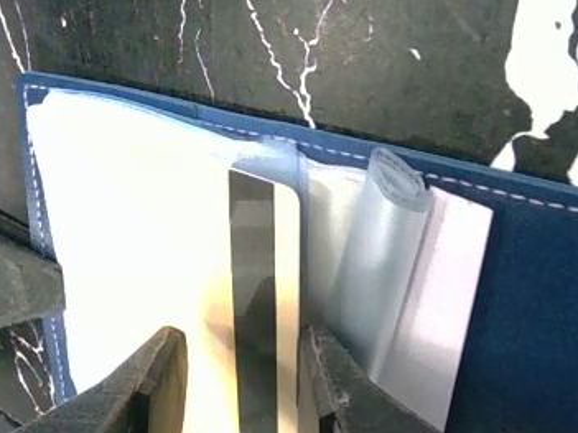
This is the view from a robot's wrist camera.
Pixel x=536, y=379 nearer to the lens than the golden-tan credit card at x=285, y=333? (yes/no) Yes.
Say whether pixel x=282, y=382 is located less than 99 mm from the camera that shot this. (yes/no) No.
Which one is farther, camera-wise: pixel x=96, y=247 or pixel x=386, y=89? Pixel x=96, y=247.
How far from the camera would you say pixel x=308, y=147 is? Answer in millimetres. 139 mm.
Distance from camera: which is greater, pixel x=173, y=256 or pixel x=358, y=343? Pixel x=173, y=256.
